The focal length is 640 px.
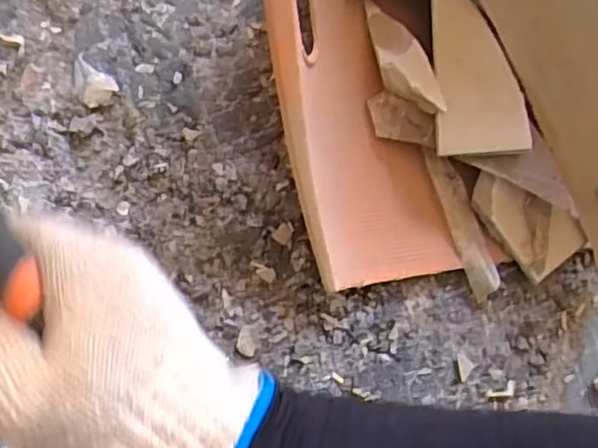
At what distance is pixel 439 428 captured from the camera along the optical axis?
24.4 cm

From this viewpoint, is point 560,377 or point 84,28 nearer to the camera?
point 84,28

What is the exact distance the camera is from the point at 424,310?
0.464 metres

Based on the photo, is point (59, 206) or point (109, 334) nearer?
point (109, 334)

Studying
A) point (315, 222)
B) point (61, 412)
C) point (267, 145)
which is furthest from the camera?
point (267, 145)

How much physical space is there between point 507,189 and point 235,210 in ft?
0.614

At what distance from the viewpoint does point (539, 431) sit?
9.64 inches

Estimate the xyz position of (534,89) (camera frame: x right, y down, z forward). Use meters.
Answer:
(0.149, -0.085, 0.409)

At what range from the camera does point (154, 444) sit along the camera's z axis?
22.1 centimetres

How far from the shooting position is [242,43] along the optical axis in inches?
17.38

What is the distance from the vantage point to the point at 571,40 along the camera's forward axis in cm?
38.5

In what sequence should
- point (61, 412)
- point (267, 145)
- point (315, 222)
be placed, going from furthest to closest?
point (267, 145) → point (315, 222) → point (61, 412)

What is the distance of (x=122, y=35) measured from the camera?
1.410 ft

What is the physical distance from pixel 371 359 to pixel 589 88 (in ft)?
0.754

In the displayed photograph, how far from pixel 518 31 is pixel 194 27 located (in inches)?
8.29

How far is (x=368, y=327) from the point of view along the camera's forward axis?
0.460 m

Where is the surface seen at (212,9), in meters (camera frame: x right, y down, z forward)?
(-0.059, -0.146, 0.437)

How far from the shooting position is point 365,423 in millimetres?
243

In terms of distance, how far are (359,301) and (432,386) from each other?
0.271ft

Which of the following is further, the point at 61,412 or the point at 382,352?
the point at 382,352

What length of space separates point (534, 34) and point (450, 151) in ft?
0.282

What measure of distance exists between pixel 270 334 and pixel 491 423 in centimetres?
22.3

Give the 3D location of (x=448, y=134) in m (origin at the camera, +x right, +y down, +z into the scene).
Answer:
(0.097, -0.059, 0.419)
